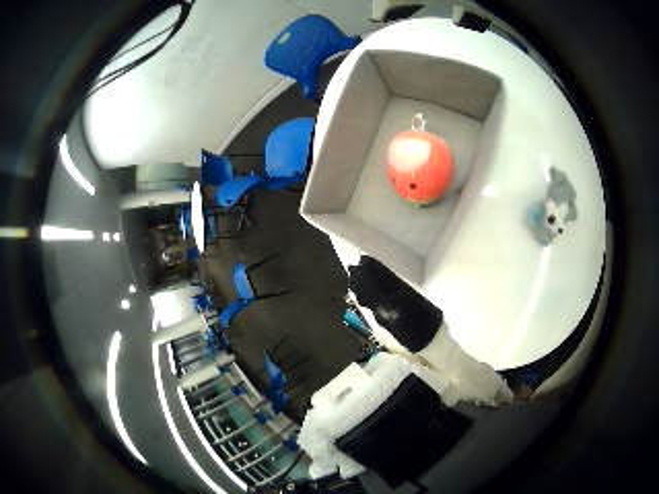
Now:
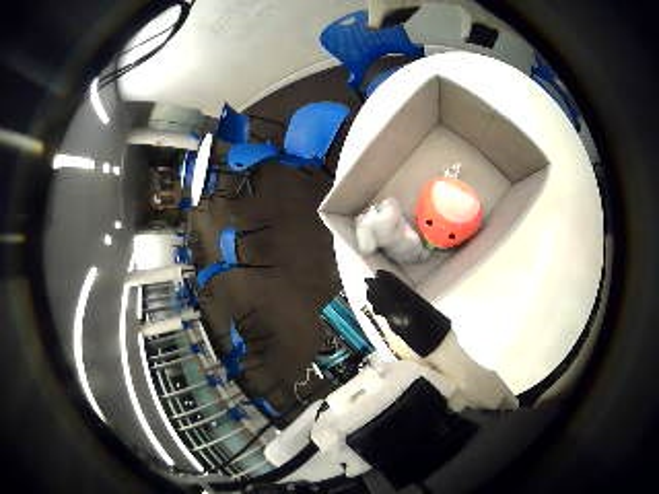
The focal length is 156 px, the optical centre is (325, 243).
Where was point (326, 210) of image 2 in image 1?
[309, 211]
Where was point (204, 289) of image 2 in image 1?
[231, 330]
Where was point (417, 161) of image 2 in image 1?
[384, 138]
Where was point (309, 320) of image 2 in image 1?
[341, 334]
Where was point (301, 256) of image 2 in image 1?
[315, 272]
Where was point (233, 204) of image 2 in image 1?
[238, 242]
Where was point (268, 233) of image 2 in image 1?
[278, 260]
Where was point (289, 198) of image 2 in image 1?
[288, 221]
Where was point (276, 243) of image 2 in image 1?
[288, 267]
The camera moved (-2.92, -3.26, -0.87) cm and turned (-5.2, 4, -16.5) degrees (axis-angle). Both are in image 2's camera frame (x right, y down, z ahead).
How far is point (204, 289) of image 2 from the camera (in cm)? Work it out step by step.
Same point in image 1: (231, 330)
Lens distortion: too large to triangulate
Depth: about 390.3 cm
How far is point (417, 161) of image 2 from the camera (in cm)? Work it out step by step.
Same point in image 1: (384, 138)
Lens distortion: too large to triangulate
Depth: about 29.4 cm
